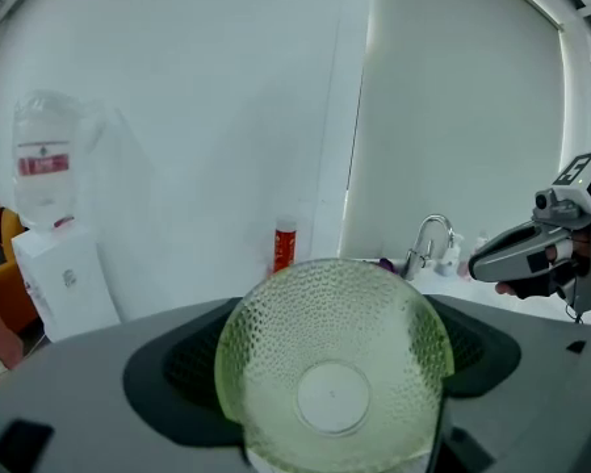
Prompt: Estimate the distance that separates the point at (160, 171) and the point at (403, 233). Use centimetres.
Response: 98.1 cm.

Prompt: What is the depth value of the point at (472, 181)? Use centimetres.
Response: 64.3 cm.

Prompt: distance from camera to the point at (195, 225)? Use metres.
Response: 0.703 m.

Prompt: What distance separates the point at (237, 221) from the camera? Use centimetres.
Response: 67.8 cm.

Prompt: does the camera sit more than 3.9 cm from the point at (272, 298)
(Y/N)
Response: Y.

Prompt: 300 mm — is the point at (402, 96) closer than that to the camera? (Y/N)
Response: N.

